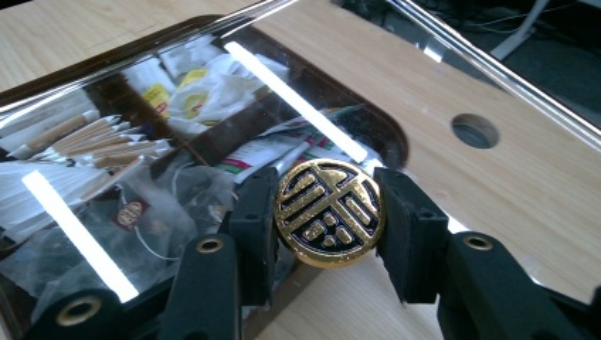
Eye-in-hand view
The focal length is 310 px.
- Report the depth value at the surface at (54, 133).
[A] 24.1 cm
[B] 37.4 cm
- [A] 24.1 cm
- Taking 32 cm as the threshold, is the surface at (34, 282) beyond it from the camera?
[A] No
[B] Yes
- [A] No
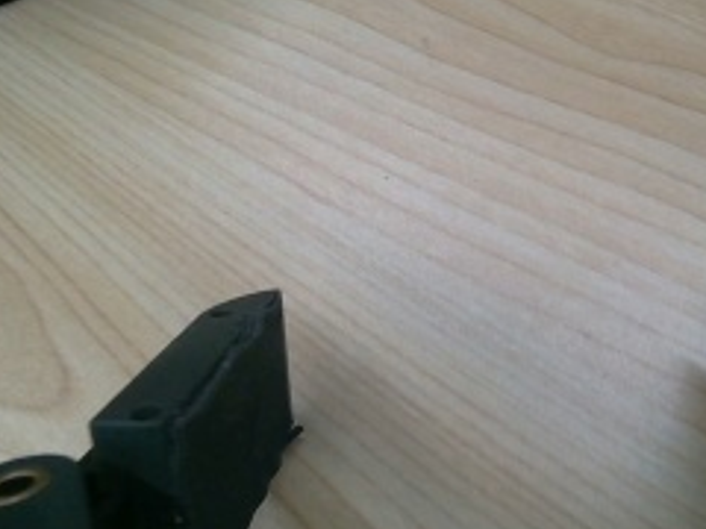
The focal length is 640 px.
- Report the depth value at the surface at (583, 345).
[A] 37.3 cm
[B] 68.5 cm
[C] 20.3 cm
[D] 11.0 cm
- [D] 11.0 cm
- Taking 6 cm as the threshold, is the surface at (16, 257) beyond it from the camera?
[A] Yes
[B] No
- [A] Yes
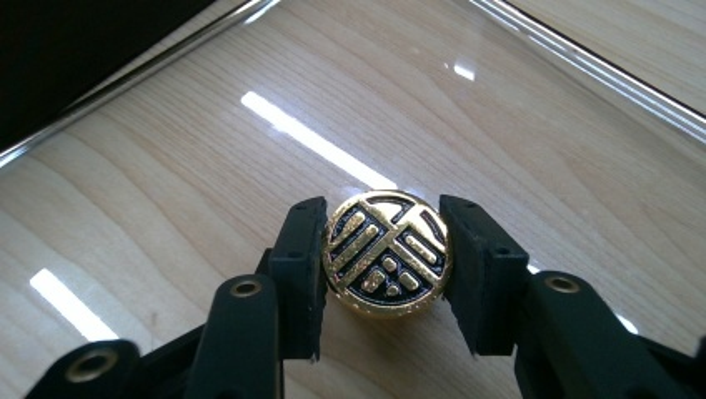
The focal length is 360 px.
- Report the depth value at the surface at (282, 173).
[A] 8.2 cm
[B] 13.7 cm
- [B] 13.7 cm
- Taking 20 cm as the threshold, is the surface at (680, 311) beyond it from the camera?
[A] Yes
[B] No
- [B] No
